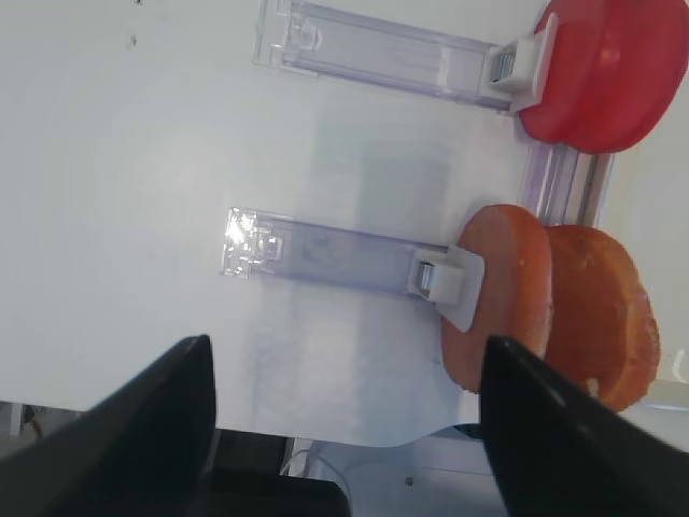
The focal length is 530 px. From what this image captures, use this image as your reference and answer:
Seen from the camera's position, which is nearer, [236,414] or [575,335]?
[575,335]

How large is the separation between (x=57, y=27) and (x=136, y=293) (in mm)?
144

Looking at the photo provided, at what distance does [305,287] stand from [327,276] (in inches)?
0.57

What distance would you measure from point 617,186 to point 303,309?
0.200 metres

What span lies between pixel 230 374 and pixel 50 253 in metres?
0.118

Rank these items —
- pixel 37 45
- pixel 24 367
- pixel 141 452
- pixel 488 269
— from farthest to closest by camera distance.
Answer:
pixel 24 367 → pixel 37 45 → pixel 488 269 → pixel 141 452

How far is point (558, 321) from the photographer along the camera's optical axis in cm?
25.6

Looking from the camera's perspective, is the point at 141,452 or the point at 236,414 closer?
the point at 141,452

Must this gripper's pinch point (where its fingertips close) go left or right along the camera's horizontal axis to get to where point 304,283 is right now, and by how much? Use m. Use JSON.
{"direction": "left", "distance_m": 0.025}

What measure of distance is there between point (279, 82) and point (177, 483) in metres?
0.230

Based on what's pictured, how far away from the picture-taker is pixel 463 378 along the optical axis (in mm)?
255

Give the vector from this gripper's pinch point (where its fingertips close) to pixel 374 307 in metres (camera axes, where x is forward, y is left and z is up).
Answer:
(0.188, -0.015, -0.014)

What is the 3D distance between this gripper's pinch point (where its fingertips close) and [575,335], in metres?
0.165

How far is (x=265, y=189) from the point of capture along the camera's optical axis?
0.294 m

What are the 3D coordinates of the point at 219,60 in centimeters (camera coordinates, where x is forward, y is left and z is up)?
(28.3, 6.8, 9.3)

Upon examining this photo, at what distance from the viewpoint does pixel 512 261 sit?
0.736ft

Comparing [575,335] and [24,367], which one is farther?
[24,367]

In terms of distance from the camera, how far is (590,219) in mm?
310

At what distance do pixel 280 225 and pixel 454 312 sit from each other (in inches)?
4.19

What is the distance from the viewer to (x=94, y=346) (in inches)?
11.61

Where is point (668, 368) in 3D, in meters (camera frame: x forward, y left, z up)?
(0.338, -0.204, -0.084)

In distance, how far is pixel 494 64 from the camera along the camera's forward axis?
288 mm

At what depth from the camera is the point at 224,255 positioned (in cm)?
29.6

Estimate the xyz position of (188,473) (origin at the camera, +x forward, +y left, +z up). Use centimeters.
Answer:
(10.3, 3.0, -4.6)

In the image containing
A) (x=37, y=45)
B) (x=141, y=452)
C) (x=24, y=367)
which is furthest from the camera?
(x=24, y=367)

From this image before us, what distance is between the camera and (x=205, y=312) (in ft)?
0.980

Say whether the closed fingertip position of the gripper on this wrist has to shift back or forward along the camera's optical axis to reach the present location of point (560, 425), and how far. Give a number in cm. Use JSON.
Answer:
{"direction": "back", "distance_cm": 3.8}
